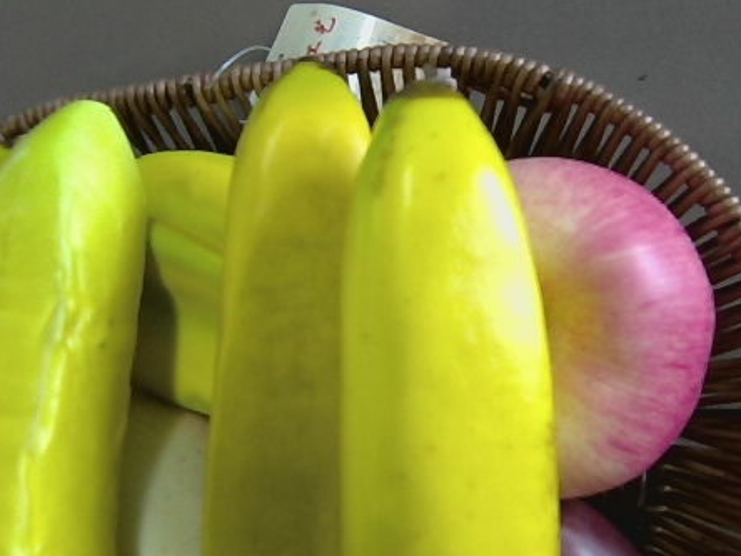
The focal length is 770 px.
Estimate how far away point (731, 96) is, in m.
0.239
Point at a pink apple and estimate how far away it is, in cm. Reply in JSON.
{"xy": [621, 274], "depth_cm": 16.2}
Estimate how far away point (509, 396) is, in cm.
13.5
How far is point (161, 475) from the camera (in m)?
0.196
